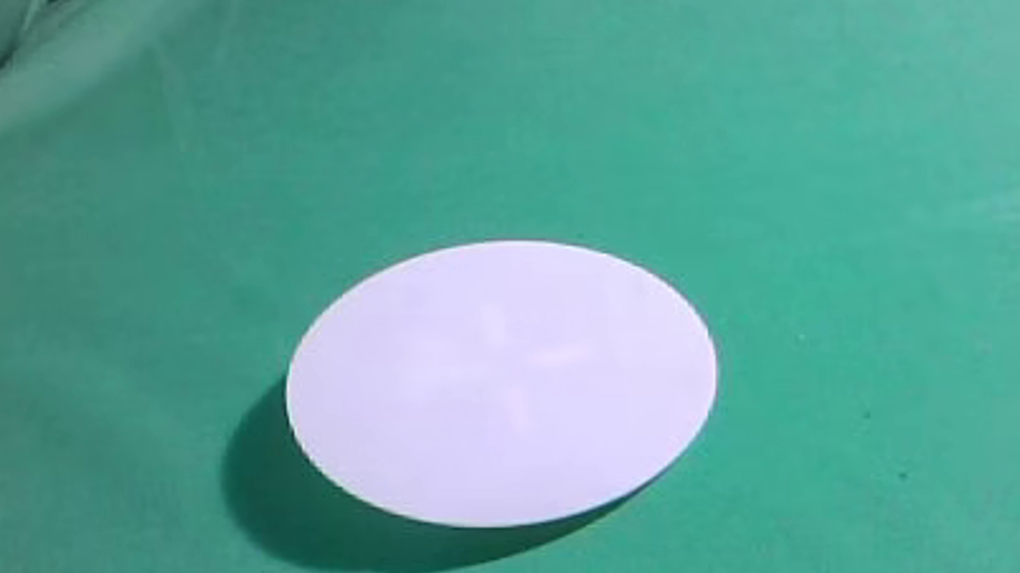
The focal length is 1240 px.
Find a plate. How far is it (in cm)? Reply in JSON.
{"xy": [503, 381], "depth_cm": 34.8}
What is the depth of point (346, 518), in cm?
32.3
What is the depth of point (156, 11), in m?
0.60
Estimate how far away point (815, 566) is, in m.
0.29
